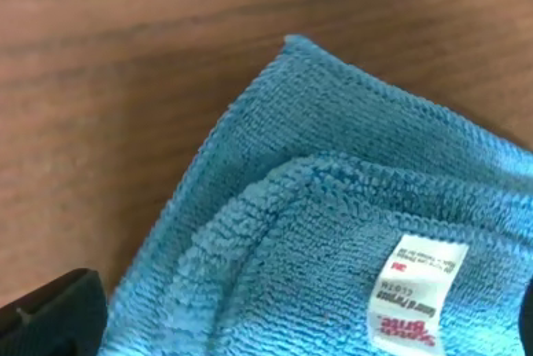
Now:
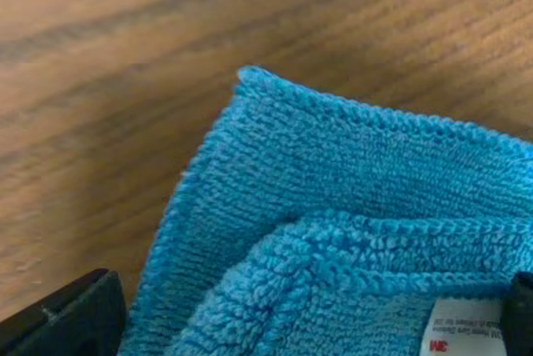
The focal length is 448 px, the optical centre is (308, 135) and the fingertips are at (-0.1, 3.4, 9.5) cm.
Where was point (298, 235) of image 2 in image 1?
[307, 165]
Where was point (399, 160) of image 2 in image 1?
[391, 125]
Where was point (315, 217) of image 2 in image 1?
[321, 155]
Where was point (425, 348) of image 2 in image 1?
[387, 266]
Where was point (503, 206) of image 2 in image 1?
[459, 174]
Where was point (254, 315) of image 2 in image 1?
[265, 216]
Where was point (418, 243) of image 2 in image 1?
[395, 186]
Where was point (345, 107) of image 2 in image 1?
[362, 77]
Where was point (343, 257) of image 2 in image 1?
[336, 184]
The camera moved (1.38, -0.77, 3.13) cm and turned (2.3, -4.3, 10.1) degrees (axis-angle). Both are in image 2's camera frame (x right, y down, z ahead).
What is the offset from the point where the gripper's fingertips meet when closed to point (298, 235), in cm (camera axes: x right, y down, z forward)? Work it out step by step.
In image 1: (307, 165)
Lens distortion: small
Without the rotation = (307, 165) rotated by (-2.3, 4.3, -10.1) degrees = (347, 180)
Disparity in y = 180 − 235 = -55 px
Pixels from centre = 180 − 135 = 45 px
Depth = (focal length × move down − pixels from centre × move ahead) / disparity = (448 × (-0.77) − 45 × 3.13) / (-55) = (-344.96 − 140.85) / (-55) = -485.81 / (-55) = 8.8 cm
Right of the camera = (x − centre x) × depth / focal length = (298 − 308) × 8.8 / 448 = -0.2 cm
Down from the camera = (y − centre y) × depth / focal length = (235 − 135) × 8.8 / 448 = 2.0 cm
Offset = (right, down, depth) − fingertips = (-0.2, 2.0, 8.8) − (-0.1, 3.4, 9.5) = (-0.1, -1.4, -0.7) cm
Between the fingers? maybe
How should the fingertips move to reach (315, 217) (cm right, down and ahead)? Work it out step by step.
In image 1: (321, 155)
Lens distortion: small
Without the rotation = (321, 155) rotated by (-2.3, 4.3, -10.1) degrees = (360, 168)
Disparity in y = 168 − 217 = -49 px
Pixels from centre = 168 − 135 = 33 px
Depth = (focal length × move down − pixels from centre × move ahead) / disparity = (448 × (-0.77) − 33 × 3.13) / (-49) = (-344.96 − 103.29) / (-49) = -448.25 / (-49) = 9.1 cm
Right of the camera = (x − centre x) × depth / focal length = (315 − 308) × 9.1 / 448 = 0.1 cm
Down from the camera = (y − centre y) × depth / focal length = (217 − 135) × 9.1 / 448 = 1.7 cm
Offset = (right, down, depth) − fingertips = (0.1, 1.7, 9.1) − (-0.1, 3.4, 9.5) = (0.2, -1.7, -0.4) cm
Between the fingers? maybe
